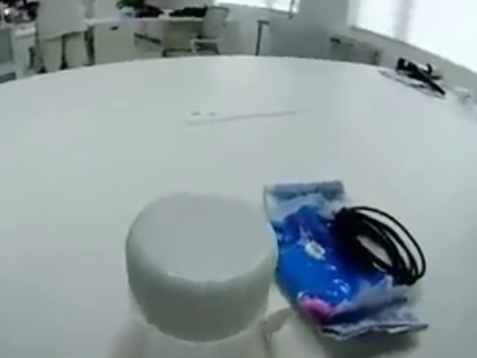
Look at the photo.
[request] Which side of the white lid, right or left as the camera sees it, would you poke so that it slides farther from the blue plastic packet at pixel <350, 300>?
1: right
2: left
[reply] 1
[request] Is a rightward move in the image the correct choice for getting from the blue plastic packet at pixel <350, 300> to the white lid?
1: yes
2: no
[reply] 2
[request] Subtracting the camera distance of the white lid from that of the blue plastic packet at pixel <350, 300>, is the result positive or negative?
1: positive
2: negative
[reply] 1
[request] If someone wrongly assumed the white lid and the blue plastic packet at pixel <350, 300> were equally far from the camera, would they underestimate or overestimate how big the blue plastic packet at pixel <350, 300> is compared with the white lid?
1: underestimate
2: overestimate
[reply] 1
